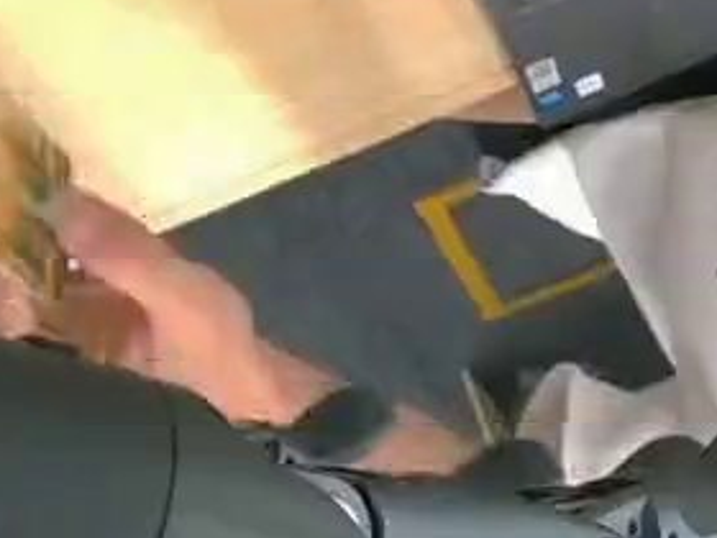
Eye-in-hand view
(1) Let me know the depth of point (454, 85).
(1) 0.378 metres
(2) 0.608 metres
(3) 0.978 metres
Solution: 2
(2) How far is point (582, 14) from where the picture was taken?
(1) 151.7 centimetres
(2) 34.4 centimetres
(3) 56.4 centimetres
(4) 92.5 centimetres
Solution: 3
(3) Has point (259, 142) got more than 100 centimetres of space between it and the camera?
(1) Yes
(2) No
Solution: 2
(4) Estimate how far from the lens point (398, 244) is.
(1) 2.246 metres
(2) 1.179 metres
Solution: 1
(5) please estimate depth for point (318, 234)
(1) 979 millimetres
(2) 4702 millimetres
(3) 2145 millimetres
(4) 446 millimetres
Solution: 3
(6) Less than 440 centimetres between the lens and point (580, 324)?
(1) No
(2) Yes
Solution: 2
